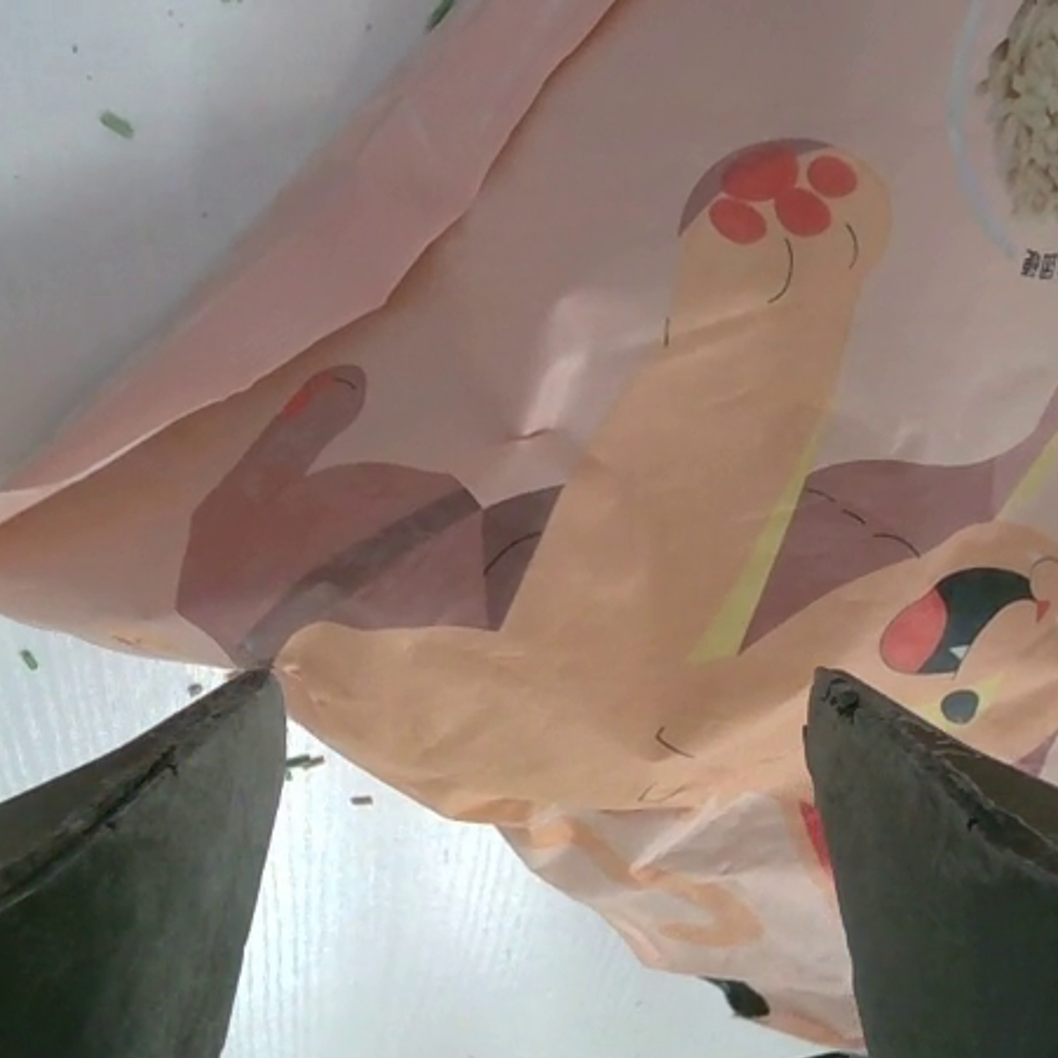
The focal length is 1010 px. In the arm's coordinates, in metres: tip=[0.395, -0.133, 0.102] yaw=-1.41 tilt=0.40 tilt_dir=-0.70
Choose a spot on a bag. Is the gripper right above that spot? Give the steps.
Bag: at (836, 228)
Spot straight below the gripper: (517, 629)
Offset right in the image ≈ 0.066 m
Offset up in the image ≈ 0.048 m
Image right, in the arm's axes = (cos(yaw), sin(yaw)) = (cos(-1.41), sin(-1.41)) = (0.160, -0.987)
Image up, in the arm's axes = (-sin(yaw), cos(yaw)) = (0.987, 0.160)
Move = offset right · image right + offset up · image up = 0.066 · (0.160, -0.987) + 0.048 · (0.987, 0.160) = (0.058, -0.057) m
Target = tip + move = (0.395, -0.133) + (0.058, -0.057) = (0.453, -0.190) m
Length of the move = √(0.058² + (-0.057)²) = 0.081 m
Lined up (within 0.02 m)? 0.081 ≥ 0.02, so no
